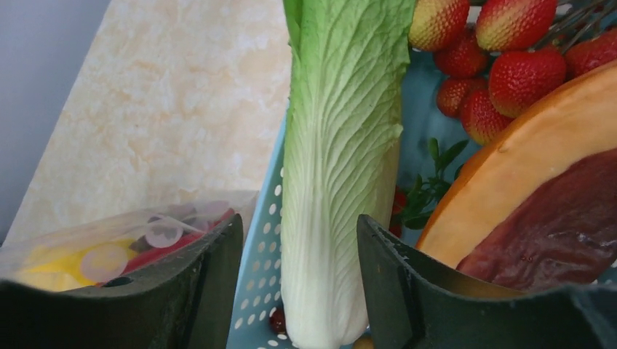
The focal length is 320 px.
the green cabbage @ (342, 145) camera distance (centimeters): 18.0
range the green cabbage @ (342, 145) to the orange-rimmed slice @ (538, 196) (centimeters): 9.9
camera-to-pixel (355, 313) distance (centimeters): 21.5
estimated depth of the orange-rimmed slice @ (538, 196) (centimeters): 14.6
pixel (466, 32) z distance from camera (centimeters): 19.6
